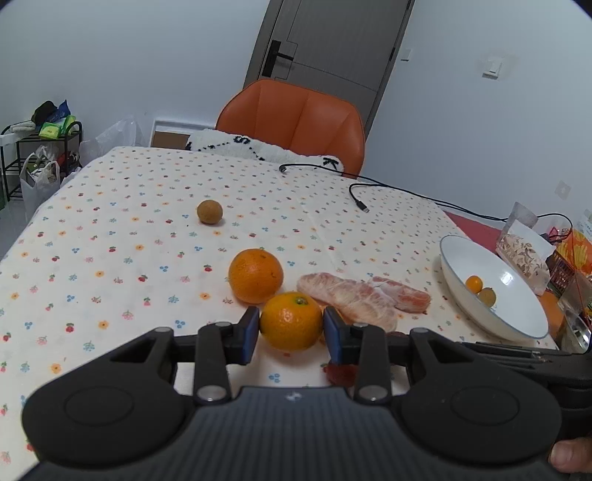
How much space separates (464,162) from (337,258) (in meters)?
1.083

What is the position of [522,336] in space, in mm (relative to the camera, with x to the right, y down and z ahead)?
(249, 97, 210)

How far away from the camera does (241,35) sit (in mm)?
1211

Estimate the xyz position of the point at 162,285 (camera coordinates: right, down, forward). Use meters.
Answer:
(-0.101, 0.029, 0.194)

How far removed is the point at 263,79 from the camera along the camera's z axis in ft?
2.672

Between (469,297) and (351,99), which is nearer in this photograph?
(469,297)

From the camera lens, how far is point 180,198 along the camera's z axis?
307 mm

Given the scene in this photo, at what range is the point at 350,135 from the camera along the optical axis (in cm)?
80.5

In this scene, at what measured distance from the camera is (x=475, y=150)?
950 mm

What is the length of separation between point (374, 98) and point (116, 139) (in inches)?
63.30

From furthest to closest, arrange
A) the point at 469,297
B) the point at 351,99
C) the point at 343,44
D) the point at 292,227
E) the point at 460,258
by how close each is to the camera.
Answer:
1. the point at 351,99
2. the point at 343,44
3. the point at 460,258
4. the point at 292,227
5. the point at 469,297

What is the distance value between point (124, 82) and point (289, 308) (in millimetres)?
1748

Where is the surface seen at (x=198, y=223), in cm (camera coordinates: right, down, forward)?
(-10.0, -2.5, 27.6)

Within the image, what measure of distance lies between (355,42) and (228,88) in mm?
845

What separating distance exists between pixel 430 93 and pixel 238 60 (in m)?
1.093

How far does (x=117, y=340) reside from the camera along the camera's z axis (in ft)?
0.468

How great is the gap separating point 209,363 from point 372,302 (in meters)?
0.158

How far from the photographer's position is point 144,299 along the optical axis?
17.7 centimetres

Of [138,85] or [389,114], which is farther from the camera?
[389,114]

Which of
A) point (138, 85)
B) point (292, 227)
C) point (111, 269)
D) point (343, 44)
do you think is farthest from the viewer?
point (343, 44)

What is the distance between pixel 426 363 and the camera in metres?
0.070

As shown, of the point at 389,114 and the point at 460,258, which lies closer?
the point at 460,258

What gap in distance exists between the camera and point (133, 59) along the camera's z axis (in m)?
1.112
